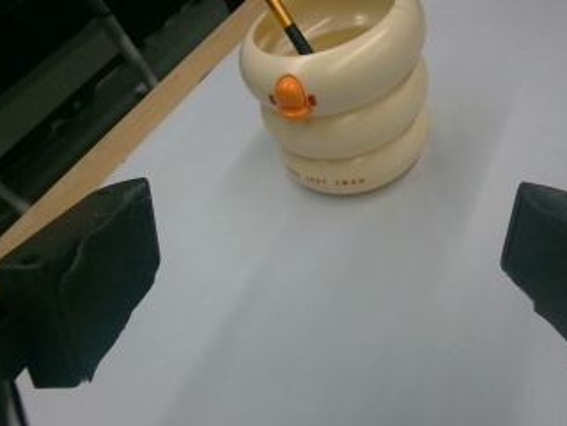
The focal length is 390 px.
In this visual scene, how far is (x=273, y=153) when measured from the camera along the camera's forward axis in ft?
0.998

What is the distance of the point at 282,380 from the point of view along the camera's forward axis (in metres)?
0.195

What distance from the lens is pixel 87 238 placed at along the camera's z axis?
0.071 m

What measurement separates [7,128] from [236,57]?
1359mm

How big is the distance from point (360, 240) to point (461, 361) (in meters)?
0.085

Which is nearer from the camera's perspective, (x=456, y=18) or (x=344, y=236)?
(x=344, y=236)

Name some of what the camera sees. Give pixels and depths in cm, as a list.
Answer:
- pen (286, 23): 21.6 cm
- holder (341, 98): 18.6 cm

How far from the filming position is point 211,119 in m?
0.362

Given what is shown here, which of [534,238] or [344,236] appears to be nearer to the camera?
[534,238]

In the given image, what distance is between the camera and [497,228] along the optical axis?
0.205 metres

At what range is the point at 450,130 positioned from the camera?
0.259 metres

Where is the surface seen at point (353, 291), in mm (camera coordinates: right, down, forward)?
(39, 44, 211)

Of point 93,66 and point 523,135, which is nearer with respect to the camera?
point 523,135

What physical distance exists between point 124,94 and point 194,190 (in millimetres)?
1831

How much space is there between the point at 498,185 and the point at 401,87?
0.085 meters

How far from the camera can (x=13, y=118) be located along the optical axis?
1409 mm

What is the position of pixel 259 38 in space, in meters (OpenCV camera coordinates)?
(-0.014, -0.104, 0.230)

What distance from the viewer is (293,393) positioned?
0.622ft
